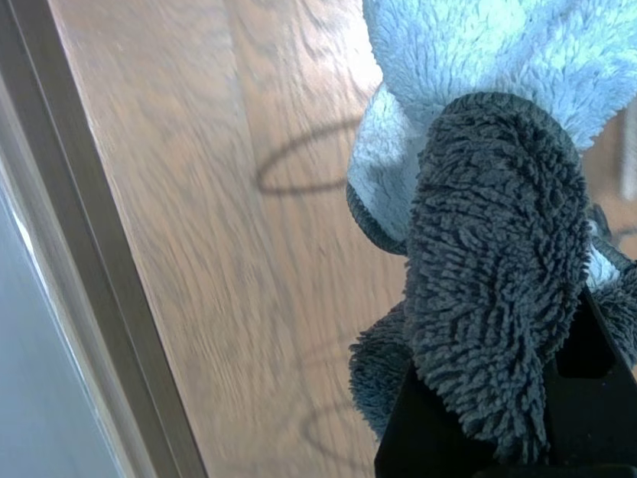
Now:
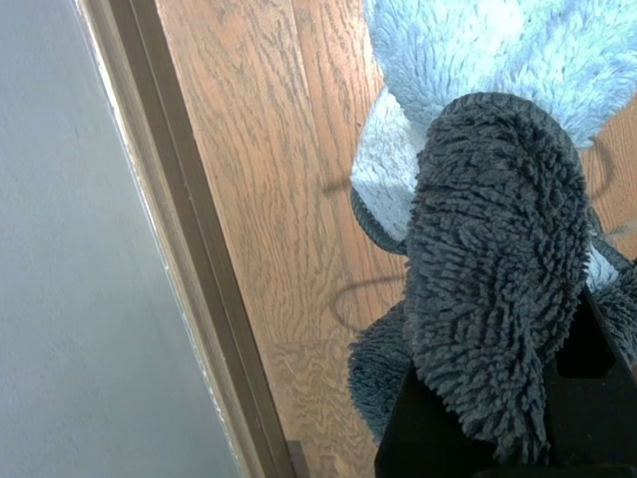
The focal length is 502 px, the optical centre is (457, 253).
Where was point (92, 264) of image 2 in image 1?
[2, 452]
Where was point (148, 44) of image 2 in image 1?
[81, 171]
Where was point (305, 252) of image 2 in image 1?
[262, 374]
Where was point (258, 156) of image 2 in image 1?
[211, 279]
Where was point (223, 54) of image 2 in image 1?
[171, 175]
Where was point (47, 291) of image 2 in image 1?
out of view
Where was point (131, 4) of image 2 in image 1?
[59, 130]
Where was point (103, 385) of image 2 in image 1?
out of view
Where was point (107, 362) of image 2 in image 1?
out of view
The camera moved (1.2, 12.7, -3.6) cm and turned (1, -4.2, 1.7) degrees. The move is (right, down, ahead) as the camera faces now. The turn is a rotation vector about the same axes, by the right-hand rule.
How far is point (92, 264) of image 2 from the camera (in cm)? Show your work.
Same point in image 1: (2, 452)
Lens distortion: small
Corrected for the turn = (2, 452) rotated by (-1, 4.2, -1.7) degrees = (68, 462)
Parallax in y = 462 - 264 = 198 px
Pixels from centre = 462 - 253 = 209 px
Depth = (focal length * move down - pixels from centre * move ahead) / parallax = (502 * 12.7 - 209 * (-3.6)) / 198 = (6375.4 - (-752.4)) / 198 = 7127.8 / 198 = 36.0 cm
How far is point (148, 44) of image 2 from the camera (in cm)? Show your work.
Same point in image 1: (81, 171)
Lens distortion: small
Corrected for the turn = (81, 171) rotated by (-1, 4.2, -1.7) degrees = (134, 194)
Parallax in y = 194 - 44 = 150 px
Pixels from centre = 194 - 253 = -59 px
Depth = (focal length * move down - pixels from centre * move ahead) / parallax = (502 * 12.7 - (-59) * (-3.6)) / 150 = (6375.4 - 212.4) / 150 = 6163 / 150 = 41.1 cm
